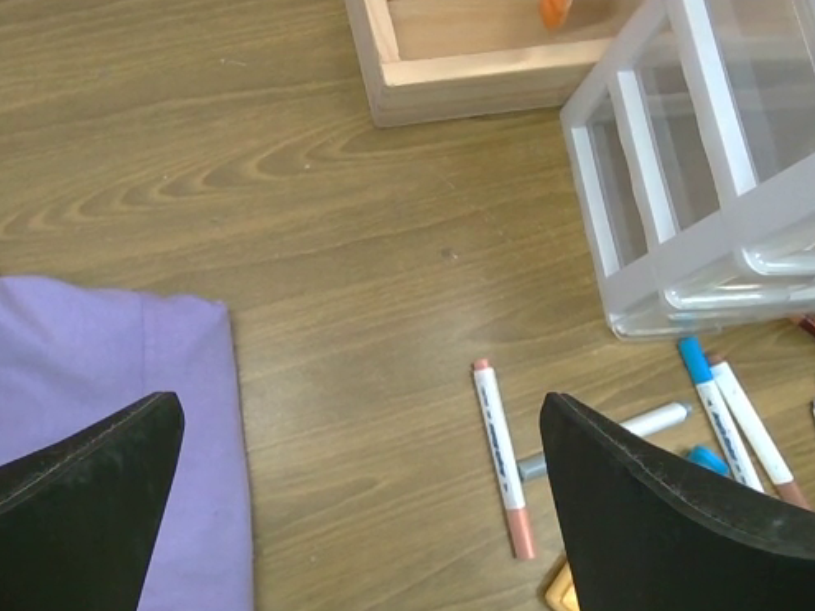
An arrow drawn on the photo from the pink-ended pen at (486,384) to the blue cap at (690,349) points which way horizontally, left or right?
Right
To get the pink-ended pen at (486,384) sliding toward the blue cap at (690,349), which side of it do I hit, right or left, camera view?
Left
